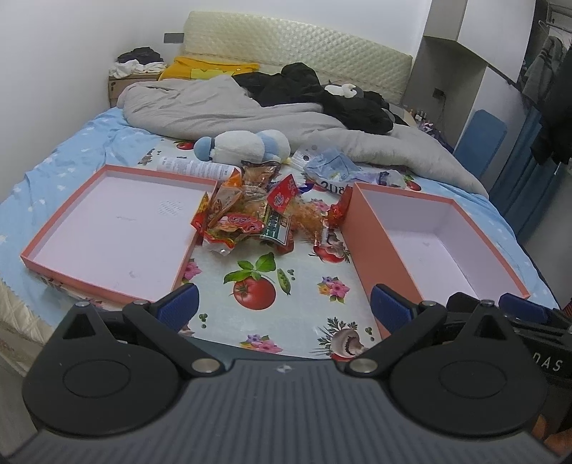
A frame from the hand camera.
Please report the distance between the lens and the surface at <235, 60>. Give it in metres. Digits only. 1.74
Camera distance of the surface at <496, 206>? Give it in metres. Digits only. 2.03
Camera distance of the surface at <420, 343>? Give it in metres. Digits only. 0.07
The surface at <295, 366> from the surface at <304, 166>, distance? Give it in metres. Digits only. 0.73
When you look at this photo, can you tell me which of the two, the surface at <295, 366> or the surface at <284, 71>, is positioned farther away from the camera that took it? surface at <284, 71>
Does the gap between the lens and the surface at <304, 166> exceed 2 m? no
